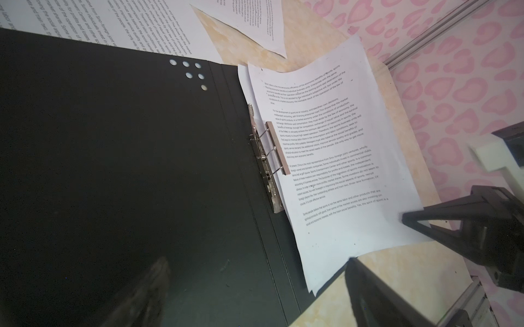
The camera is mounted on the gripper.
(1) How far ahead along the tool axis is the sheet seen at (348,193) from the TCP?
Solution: 16.6cm
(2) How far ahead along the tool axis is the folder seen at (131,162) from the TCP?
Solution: 8.4cm
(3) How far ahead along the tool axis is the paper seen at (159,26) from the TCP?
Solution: 20.7cm
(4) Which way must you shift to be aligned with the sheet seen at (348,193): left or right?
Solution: Right
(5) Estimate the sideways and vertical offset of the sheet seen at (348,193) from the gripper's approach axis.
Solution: Right 14.4cm, down 7.5cm
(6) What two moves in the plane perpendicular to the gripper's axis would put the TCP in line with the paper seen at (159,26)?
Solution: Left 11.2cm, up 12.7cm
